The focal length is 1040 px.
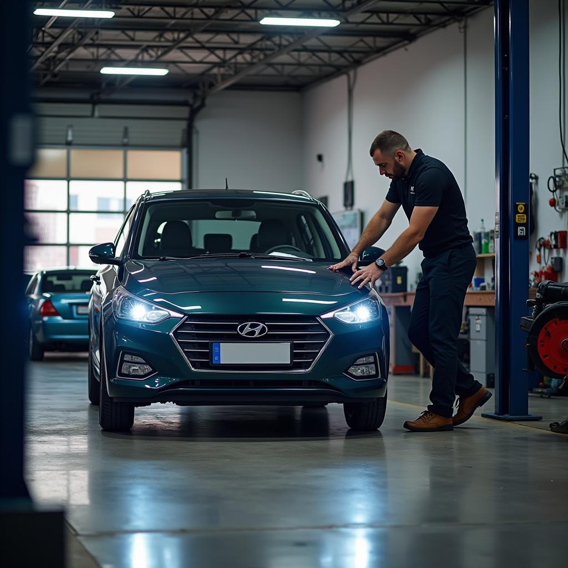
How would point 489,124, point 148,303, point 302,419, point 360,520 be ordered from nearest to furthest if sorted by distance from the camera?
1. point 360,520
2. point 148,303
3. point 302,419
4. point 489,124

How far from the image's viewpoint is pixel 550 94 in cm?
1307

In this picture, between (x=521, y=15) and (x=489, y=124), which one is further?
(x=489, y=124)

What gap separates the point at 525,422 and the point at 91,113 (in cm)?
1848

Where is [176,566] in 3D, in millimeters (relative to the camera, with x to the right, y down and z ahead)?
(-332, 872, 3221)

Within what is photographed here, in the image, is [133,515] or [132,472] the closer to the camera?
[133,515]

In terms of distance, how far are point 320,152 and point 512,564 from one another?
2042 centimetres

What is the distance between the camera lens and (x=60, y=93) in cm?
2422

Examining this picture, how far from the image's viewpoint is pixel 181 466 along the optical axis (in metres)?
5.16

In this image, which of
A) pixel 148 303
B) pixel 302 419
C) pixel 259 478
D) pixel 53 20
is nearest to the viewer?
pixel 259 478

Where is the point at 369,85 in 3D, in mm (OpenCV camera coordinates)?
(1685, -3910, 20484)

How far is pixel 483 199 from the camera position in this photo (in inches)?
602

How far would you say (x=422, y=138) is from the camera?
17.8 m

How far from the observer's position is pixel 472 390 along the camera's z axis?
6.79m

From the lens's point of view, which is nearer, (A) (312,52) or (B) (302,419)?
(B) (302,419)

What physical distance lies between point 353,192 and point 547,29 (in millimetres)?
8245

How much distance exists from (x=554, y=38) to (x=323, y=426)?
8.01m

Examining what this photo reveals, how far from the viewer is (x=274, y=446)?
19.4 feet

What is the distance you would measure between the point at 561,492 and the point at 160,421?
10.9ft

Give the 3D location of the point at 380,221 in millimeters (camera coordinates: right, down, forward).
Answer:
(645, -418, 6980)

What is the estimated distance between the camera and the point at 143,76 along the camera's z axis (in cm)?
2384

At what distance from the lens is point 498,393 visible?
7629mm

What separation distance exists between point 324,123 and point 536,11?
9.85 metres
